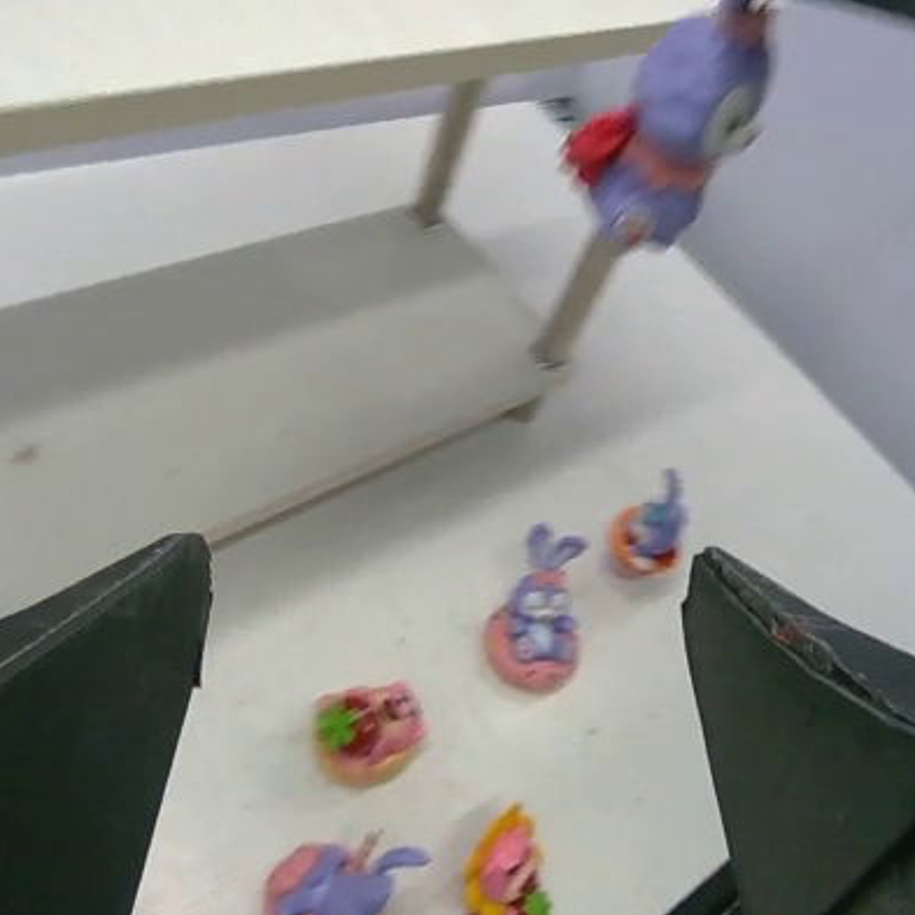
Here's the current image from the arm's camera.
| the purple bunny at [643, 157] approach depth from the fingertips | 11 centimetres |
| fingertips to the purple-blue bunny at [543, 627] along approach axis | 20 centimetres |
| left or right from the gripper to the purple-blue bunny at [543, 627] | right |
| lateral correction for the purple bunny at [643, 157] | right |
